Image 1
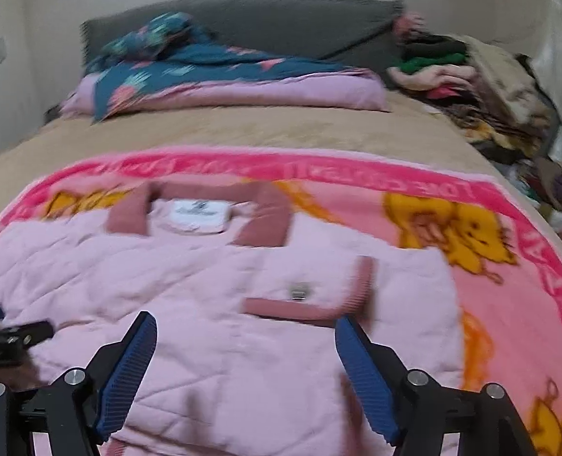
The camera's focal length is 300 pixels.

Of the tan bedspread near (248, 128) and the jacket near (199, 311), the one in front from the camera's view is the jacket.
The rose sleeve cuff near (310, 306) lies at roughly 7.4 inches from the camera.
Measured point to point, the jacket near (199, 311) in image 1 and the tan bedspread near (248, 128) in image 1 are 27.2 inches apart.
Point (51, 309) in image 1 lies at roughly 7.2 inches from the camera.
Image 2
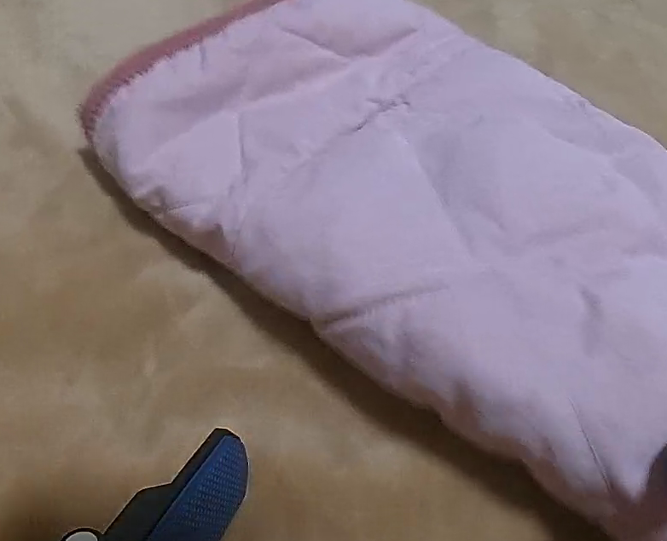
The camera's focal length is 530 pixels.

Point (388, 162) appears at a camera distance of 6.3 inches.
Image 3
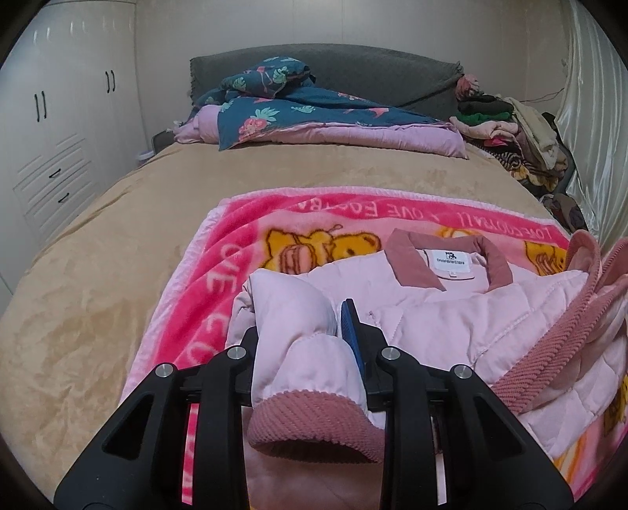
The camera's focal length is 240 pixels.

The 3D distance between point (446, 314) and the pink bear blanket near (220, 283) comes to 11.7 inches.
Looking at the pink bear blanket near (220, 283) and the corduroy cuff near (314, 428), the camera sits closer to the corduroy cuff.
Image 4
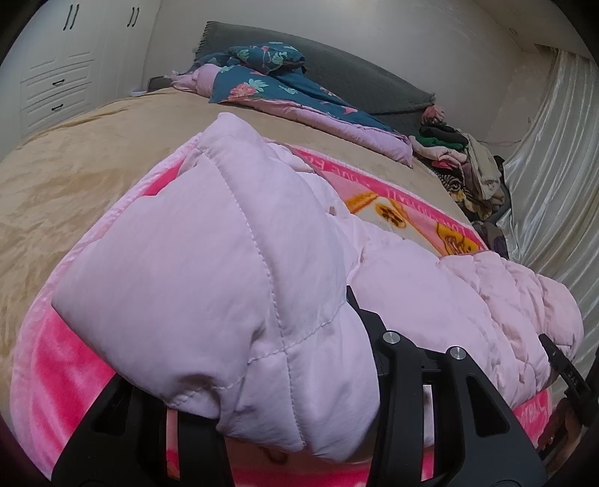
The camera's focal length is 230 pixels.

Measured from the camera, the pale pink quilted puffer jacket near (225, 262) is 2.1 inches away.
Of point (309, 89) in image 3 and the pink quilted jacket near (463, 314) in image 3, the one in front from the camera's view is the pink quilted jacket near (463, 314) in image 3.
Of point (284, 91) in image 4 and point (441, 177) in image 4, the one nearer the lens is point (284, 91) in image 4.
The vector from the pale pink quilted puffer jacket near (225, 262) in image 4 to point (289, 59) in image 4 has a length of 57.6 inches.
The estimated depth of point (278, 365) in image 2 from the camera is 5.7 inches.
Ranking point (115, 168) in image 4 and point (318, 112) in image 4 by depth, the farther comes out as point (318, 112) in image 4.
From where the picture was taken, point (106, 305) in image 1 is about 7.0 inches away.
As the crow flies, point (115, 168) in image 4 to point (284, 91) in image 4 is 39.2 inches.
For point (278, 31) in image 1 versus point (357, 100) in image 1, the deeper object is point (278, 31) in image 1.
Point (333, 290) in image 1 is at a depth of 7.7 inches.
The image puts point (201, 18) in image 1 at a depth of 57.0 inches.
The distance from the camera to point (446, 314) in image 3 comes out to 7.1 inches.
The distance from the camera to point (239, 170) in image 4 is 2.5 inches.
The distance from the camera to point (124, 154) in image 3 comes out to 63.5 inches.
